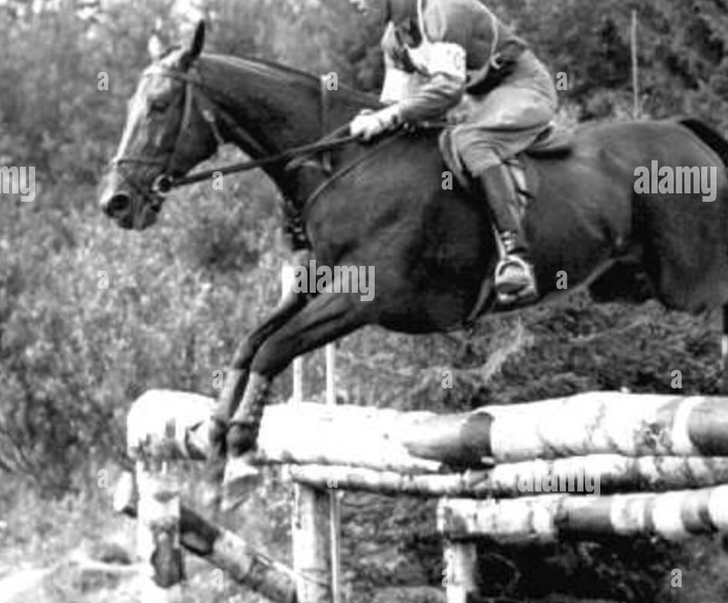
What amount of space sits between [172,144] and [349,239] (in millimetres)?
867

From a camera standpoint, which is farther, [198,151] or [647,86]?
[647,86]

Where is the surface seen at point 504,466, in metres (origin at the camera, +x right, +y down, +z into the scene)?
(0.65, 0.76, 9.14)

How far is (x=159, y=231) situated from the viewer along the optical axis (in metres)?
17.4

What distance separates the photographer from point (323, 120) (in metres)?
8.93

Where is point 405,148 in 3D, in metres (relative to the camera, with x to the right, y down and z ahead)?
(0.19, -0.68, 8.85)

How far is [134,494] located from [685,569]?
3337mm

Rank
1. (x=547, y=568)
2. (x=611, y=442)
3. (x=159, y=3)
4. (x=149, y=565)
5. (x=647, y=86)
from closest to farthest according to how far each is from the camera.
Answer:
1. (x=611, y=442)
2. (x=149, y=565)
3. (x=547, y=568)
4. (x=647, y=86)
5. (x=159, y=3)

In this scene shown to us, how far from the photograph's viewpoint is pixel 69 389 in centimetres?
1643

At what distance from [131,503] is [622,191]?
105 inches

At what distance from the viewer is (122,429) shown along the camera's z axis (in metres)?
15.4

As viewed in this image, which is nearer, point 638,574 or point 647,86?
point 638,574

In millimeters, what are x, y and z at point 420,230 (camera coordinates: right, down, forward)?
(248, -310, 8656)

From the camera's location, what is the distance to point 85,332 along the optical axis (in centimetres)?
1586

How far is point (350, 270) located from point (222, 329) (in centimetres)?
659

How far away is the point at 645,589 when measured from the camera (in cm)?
1041

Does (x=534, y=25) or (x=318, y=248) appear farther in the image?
(x=534, y=25)

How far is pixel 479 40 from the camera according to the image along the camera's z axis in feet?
29.2

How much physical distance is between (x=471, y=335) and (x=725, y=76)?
14.8ft

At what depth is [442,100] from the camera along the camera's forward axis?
28.1 feet

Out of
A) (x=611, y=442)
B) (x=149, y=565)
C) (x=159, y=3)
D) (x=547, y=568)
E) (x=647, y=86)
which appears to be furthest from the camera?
(x=159, y=3)

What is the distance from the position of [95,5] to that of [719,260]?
27494 mm

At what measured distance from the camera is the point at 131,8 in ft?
86.2
